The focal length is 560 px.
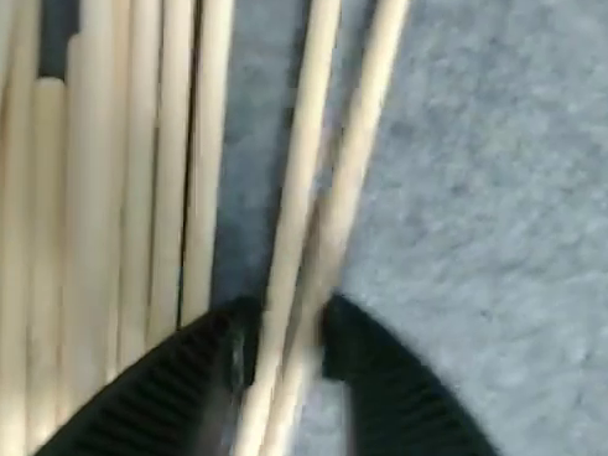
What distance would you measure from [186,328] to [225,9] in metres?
0.06

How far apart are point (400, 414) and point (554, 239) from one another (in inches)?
2.45

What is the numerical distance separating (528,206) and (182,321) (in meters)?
0.08

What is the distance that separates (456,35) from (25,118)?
89 millimetres

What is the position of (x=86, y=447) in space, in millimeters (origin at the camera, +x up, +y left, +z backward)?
(-32, 32, -82)

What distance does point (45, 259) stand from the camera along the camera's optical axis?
0.11 m

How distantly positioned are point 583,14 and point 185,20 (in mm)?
85

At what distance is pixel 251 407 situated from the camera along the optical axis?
123 mm

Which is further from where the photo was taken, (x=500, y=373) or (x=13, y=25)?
(x=500, y=373)

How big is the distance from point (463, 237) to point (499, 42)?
4.3 cm

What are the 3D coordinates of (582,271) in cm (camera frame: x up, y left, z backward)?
(-1.0, -6.4, -13.1)

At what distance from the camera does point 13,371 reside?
0.11m

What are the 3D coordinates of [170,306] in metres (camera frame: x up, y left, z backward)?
(-0.016, 0.028, -0.117)

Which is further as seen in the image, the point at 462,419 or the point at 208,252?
the point at 208,252

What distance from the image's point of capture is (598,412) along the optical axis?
137mm

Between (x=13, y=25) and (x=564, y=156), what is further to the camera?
(x=564, y=156)

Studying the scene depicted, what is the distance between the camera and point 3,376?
4.42 inches

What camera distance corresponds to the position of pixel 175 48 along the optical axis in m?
0.11

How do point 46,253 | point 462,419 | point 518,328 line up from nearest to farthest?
point 462,419
point 46,253
point 518,328

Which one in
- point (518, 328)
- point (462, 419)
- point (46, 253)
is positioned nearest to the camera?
point (462, 419)

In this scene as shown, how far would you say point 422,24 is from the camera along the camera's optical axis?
0.12 m

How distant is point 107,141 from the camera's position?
107 millimetres

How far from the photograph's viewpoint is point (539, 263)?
0.13 metres
